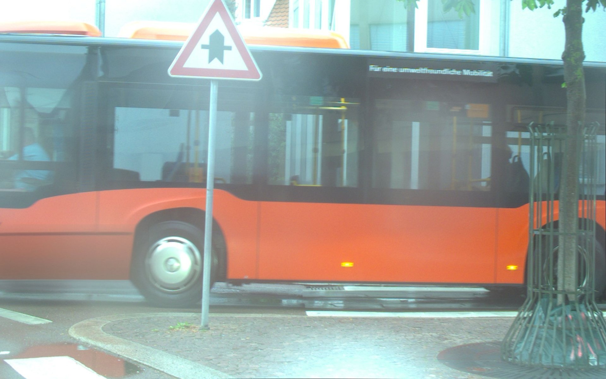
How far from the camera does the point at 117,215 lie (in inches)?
447

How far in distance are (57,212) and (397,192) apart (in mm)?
4937

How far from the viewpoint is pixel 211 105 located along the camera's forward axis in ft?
42.9

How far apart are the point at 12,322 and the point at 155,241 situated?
1863 mm

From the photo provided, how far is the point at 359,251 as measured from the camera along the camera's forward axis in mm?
11762

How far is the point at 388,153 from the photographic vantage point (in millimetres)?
11761

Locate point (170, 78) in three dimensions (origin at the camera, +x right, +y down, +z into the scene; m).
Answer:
(-1.15, -0.94, 9.56)

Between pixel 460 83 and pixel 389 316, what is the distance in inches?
104

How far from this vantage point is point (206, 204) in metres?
11.5

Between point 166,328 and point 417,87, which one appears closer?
point 166,328

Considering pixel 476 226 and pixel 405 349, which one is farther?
pixel 476 226

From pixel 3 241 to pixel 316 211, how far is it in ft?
10.8

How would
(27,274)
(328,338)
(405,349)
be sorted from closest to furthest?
(405,349) < (328,338) < (27,274)

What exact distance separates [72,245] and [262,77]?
3057mm

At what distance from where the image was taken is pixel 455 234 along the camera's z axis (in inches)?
469

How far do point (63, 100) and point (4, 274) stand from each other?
1897 mm

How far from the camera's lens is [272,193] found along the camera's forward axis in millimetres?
11590

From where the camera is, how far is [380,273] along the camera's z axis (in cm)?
1177

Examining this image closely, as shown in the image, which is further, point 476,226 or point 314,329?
point 476,226

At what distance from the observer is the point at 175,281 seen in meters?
11.5

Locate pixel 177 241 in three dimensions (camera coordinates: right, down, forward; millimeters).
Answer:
(-1314, 587, 11533)

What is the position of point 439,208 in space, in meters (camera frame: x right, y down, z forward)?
(1.52, 0.25, 11.87)

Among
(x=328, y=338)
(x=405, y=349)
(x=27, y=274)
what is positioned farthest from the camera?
(x=27, y=274)
